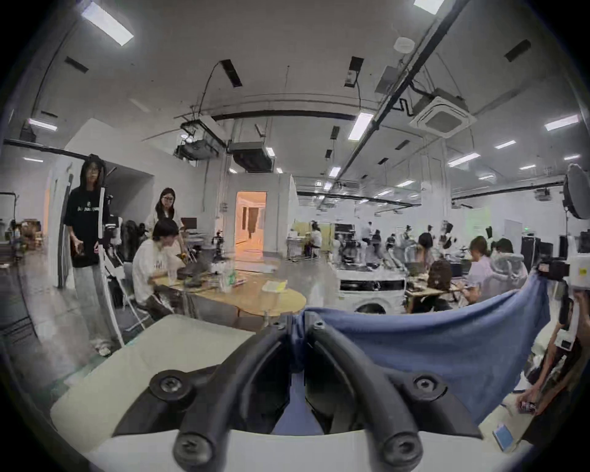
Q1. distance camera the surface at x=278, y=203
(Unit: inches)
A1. Looks like 238.7 inches.

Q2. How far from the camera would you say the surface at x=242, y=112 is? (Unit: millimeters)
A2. 3187 millimeters, roughly.

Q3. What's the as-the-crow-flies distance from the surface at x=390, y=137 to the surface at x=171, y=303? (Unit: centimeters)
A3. Close to 810.3 centimeters.

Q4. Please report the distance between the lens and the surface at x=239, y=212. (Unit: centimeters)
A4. Depth: 613.7 centimeters.

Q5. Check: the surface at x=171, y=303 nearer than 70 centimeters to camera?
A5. no

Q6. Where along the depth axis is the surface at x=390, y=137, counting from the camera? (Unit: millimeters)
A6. Roughly 5699 millimeters.

